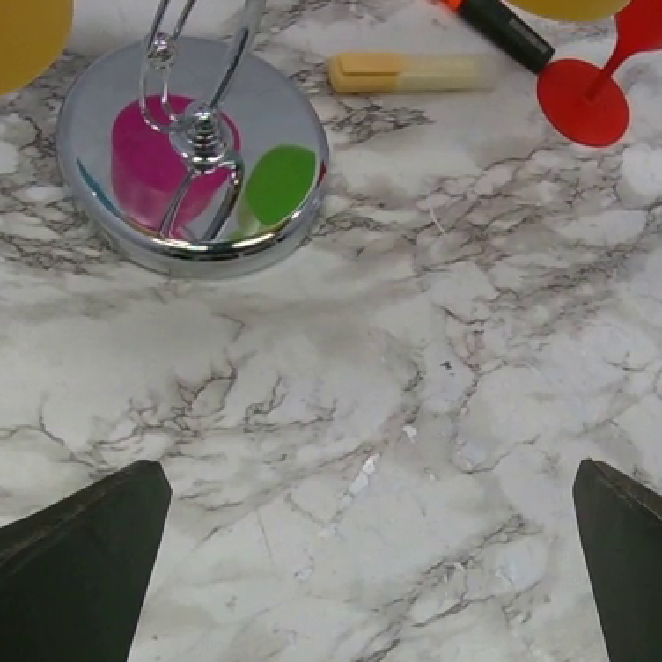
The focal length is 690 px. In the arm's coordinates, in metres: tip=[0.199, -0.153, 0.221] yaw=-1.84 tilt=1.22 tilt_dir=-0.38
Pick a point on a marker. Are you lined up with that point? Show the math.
Marker: pixel (485, 11)
Spot straight below the gripper: (258, 560)
Offset right in the picture ~ 0.126 m
Offset up in the picture ~ 0.373 m
Picture right, in the arm's axes = (cos(yaw), sin(yaw)) = (cos(-1.84), sin(-1.84)) = (-0.266, -0.964)
Picture up, in the arm's axes = (-sin(yaw), cos(yaw)) = (0.964, -0.266)
Move = offset right * picture right + offset up * picture up = 0.126 * (-0.266, -0.964) + 0.373 * (0.964, -0.266) = (0.326, -0.221) m
New position = tip + move = (0.199, -0.153) + (0.326, -0.221) = (0.525, -0.374) m
Distance to move = sqrt(0.326**2 + (-0.221)**2) = 0.394 m
Lined up (within 0.02 m)? 0.394 >= 0.02, so no
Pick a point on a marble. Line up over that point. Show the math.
Marble: pixel (511, 305)
Spot straight below the gripper: (258, 560)
Offset right in the picture ~ 0.144 m
Offset up in the picture ~ 0.159 m
Picture right, in the arm's axes = (cos(yaw), sin(yaw)) = (cos(-1.84), sin(-1.84)) = (-0.266, -0.964)
Picture up, in the arm's axes = (-sin(yaw), cos(yaw)) = (0.964, -0.266)
Move = offset right * picture right + offset up * picture up = 0.144 * (-0.266, -0.964) + 0.159 * (0.964, -0.266) = (0.115, -0.181) m
New position = tip + move = (0.199, -0.153) + (0.115, -0.181) = (0.314, -0.334) m
Distance to move = sqrt(0.115**2 + (-0.181)**2) = 0.214 m
Lined up before moving (within 0.02 m)? 0.214 >= 0.02, so no
